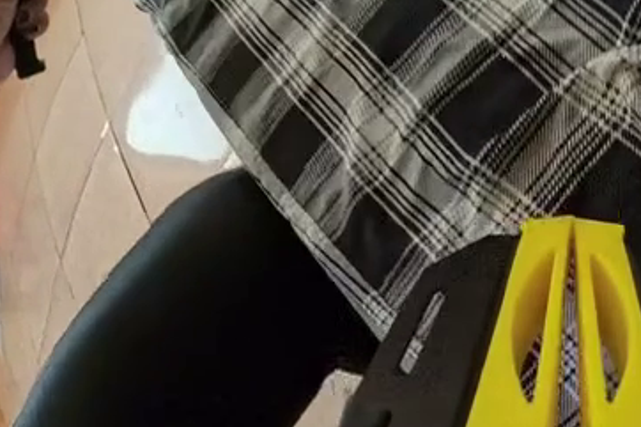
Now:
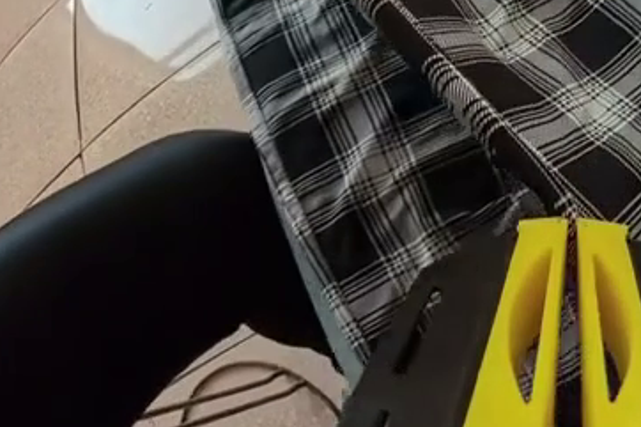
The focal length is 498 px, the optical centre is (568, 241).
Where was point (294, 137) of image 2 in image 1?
[280, 139]
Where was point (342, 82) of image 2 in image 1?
[312, 55]
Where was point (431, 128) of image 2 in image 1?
[427, 56]
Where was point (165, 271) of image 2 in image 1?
[194, 347]
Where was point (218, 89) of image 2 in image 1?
hidden
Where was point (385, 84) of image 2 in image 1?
[361, 34]
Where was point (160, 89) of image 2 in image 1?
hidden
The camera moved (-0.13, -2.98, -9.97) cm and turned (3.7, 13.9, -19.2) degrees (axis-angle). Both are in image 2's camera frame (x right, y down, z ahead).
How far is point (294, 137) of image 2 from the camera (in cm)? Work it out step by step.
Match in image 1: (280, 139)
Lens distortion: too large to triangulate
Depth by eye ≈ 30.9 cm
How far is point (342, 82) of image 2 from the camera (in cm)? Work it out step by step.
Match in image 1: (312, 55)
Lens distortion: too large to triangulate
Depth by eye ≈ 31.7 cm
